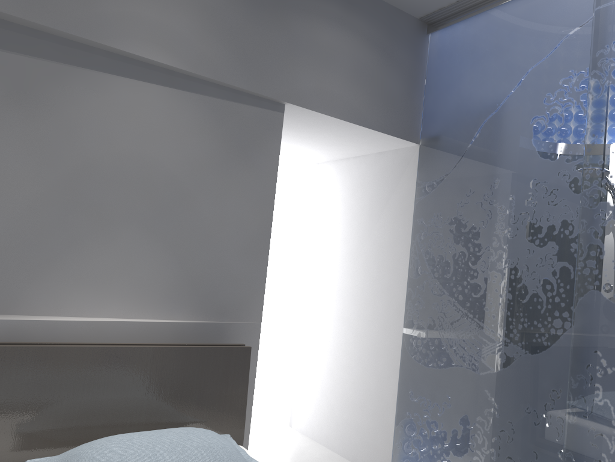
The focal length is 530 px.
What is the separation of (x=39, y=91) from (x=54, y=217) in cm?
49

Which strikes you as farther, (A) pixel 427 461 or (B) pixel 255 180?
(A) pixel 427 461

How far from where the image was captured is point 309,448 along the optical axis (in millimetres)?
3552

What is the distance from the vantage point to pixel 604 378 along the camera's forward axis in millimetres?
2133

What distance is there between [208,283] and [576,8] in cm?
212

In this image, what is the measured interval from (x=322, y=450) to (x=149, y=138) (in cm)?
236

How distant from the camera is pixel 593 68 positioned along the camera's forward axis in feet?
7.65

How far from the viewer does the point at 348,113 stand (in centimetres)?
289

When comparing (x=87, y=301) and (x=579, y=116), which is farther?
(x=579, y=116)

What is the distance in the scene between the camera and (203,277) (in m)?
2.45

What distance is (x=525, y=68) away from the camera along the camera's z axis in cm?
264

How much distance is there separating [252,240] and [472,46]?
163 cm

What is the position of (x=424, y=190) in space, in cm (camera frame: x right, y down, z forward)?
(69, -23, 311)

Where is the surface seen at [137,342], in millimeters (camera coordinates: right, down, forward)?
(-706, 462, 2207)

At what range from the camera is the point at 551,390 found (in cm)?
233

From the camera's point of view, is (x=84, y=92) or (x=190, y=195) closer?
(x=84, y=92)

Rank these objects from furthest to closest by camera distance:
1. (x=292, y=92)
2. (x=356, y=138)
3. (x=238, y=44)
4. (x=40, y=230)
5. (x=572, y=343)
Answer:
(x=356, y=138) > (x=292, y=92) > (x=238, y=44) > (x=572, y=343) > (x=40, y=230)

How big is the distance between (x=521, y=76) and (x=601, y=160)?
647 mm

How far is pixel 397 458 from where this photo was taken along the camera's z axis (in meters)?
3.03

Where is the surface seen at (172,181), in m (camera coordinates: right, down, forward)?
(-0.60, -0.22, 2.37)

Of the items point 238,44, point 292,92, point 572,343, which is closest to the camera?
point 572,343

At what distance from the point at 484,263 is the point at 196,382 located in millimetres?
1522

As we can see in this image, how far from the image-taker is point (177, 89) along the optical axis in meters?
2.38
